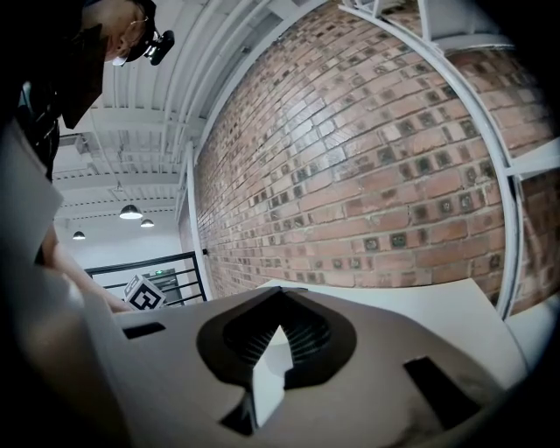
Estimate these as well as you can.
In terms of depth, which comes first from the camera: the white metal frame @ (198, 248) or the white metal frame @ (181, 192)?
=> The white metal frame @ (198, 248) and the white metal frame @ (181, 192) differ in depth, and the closer of them is the white metal frame @ (198, 248).
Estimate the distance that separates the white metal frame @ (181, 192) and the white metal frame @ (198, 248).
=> distance from the white metal frame @ (181, 192) to the white metal frame @ (198, 248) is roughly 246.8 centimetres
